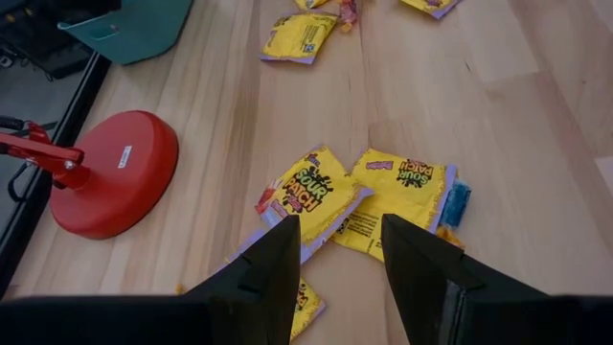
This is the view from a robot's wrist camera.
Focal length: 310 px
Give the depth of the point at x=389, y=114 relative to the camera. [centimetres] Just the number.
26.3
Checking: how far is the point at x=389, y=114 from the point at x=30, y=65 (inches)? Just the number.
145.0
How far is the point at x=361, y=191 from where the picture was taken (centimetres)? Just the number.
22.1
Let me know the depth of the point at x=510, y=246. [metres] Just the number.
0.188
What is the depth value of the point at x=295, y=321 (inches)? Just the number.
8.1
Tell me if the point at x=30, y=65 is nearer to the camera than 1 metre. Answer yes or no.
no
